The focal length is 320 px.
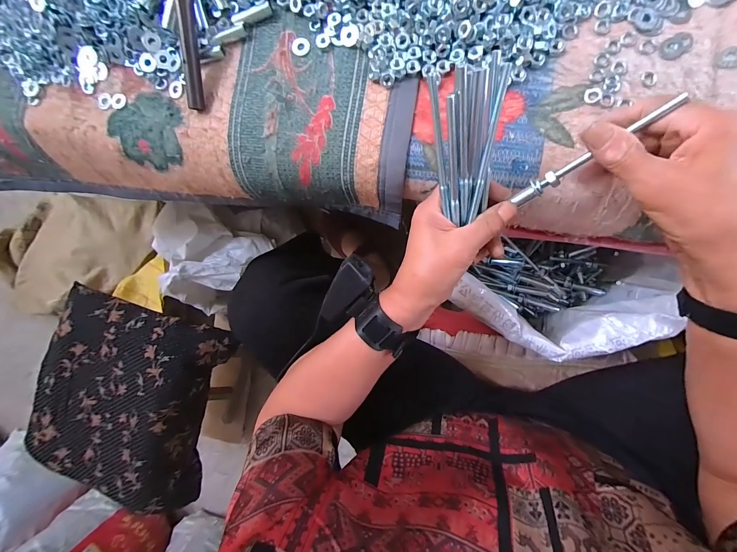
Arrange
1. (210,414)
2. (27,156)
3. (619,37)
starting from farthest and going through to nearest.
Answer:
1. (210,414)
2. (27,156)
3. (619,37)

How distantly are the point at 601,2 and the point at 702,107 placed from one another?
180mm

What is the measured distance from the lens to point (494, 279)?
50.9 centimetres

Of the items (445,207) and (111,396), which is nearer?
(445,207)

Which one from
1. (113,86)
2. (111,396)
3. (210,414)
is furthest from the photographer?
(210,414)

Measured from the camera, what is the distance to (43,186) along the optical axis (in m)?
0.457

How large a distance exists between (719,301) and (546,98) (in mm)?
217

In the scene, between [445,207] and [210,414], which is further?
[210,414]

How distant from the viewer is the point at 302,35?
1.103 ft

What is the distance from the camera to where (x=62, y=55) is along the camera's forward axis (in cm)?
36.9

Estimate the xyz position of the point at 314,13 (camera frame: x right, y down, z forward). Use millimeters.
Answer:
(-55, -268, 328)

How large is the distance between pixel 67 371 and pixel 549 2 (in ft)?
2.875

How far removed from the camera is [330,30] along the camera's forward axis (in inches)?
12.91

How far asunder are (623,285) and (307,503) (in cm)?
48.8

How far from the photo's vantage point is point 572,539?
21.4 centimetres

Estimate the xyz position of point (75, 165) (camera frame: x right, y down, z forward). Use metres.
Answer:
(-0.377, -0.142, 0.413)

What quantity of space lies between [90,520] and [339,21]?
114.4 cm

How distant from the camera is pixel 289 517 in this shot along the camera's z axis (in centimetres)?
21.9

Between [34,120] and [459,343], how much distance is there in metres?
0.630

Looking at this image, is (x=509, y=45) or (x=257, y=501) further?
(x=509, y=45)

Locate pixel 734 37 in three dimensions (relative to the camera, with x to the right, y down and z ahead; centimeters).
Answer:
(32.1, -20.9, 28.1)

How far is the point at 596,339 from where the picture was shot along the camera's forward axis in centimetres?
36.8

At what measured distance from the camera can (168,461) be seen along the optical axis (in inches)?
22.97
